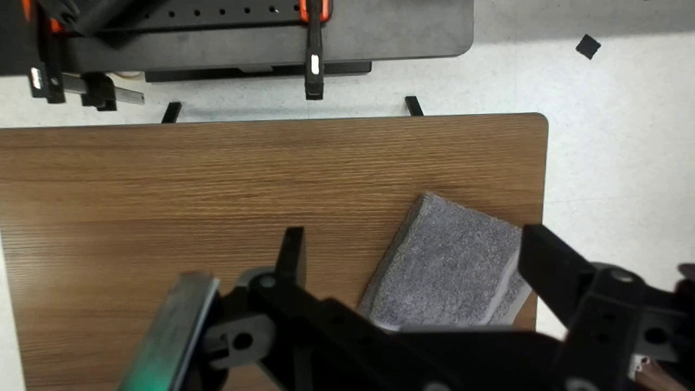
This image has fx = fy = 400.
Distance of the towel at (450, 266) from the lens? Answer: Its depth is about 0.489 m.
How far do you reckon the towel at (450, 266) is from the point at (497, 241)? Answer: Straight line: 0.066 m.
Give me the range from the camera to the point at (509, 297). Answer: About 0.498 m from the camera.
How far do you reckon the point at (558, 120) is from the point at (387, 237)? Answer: 0.965 m or so.
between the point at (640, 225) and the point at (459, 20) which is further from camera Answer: That would be the point at (640, 225).
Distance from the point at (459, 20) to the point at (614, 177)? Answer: Estimated: 1.065 m.
